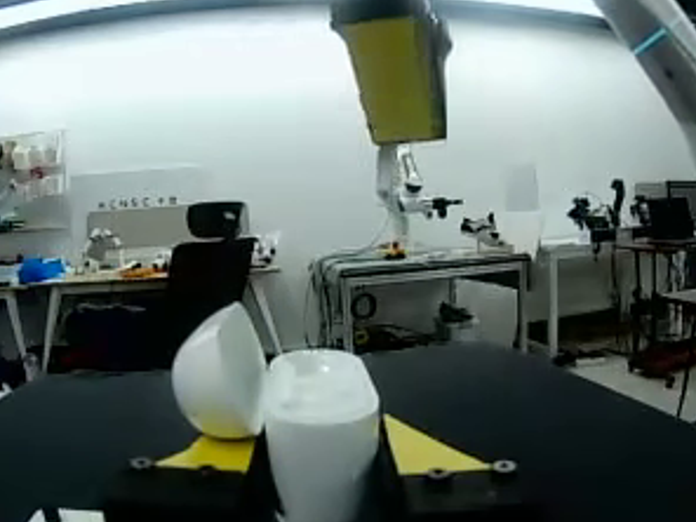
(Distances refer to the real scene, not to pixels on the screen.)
| distance between the point at [556, 31] and the point at [473, 29] | 0.7 m |
| distance between the point at [320, 257] and the point at [132, 175] | 1.3 m |
| distance between the point at [346, 201] and the point at [607, 328] | 2.2 m |
| the point at [346, 201] camera depth | 3.1 m |
| the point at [607, 328] or the point at [132, 175] in front | the point at [132, 175] |
| the point at [356, 168] range from camera | 3.1 m |
